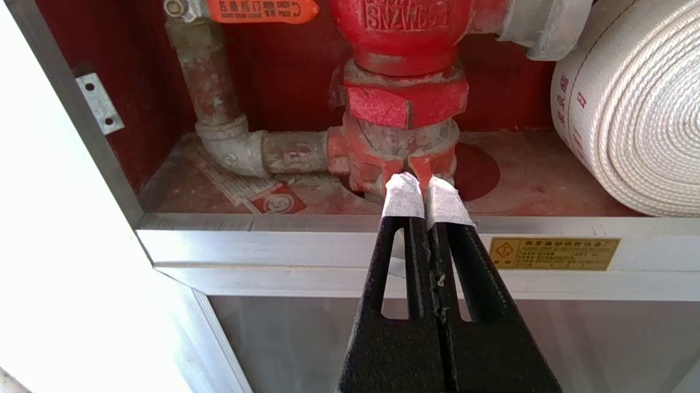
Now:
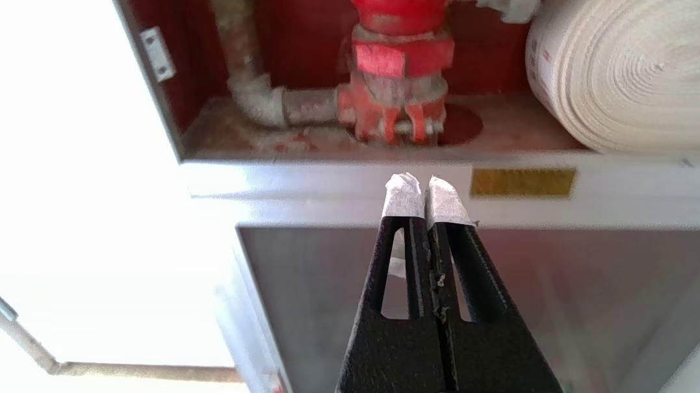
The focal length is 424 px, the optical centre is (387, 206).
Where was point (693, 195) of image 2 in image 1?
out of view
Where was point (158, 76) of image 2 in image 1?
[104, 129]
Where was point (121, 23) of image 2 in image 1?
[42, 67]
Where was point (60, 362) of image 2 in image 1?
out of view
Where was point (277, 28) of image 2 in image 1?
[258, 57]
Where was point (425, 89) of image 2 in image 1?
[432, 138]
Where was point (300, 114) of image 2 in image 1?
[283, 163]
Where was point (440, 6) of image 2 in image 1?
[452, 43]
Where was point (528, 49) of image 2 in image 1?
[555, 84]
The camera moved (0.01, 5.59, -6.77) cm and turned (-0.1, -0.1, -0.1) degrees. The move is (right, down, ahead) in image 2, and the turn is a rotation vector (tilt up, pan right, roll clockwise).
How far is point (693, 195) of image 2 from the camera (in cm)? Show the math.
Same point in image 1: out of view, so can't triangulate
Depth ~ 38.1 cm
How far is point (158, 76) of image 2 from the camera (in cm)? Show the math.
Same point in image 1: (104, 129)
Lens distortion: small
Without the rotation = (104, 129) rotated by (0.1, 0.1, 0.1) degrees = (105, 128)
Parallax in x = 105 - 158 = -53 px
Pixels from centre = 105 - 387 = -282 px
Depth = (focal length * move right - pixels from centre * move ahead) / parallax = (424 * 0.01 - (-282) * (-6.77)) / (-53) = (4.24 - 1909.14) / (-53) = -1904.9 / (-53) = 35.9 cm
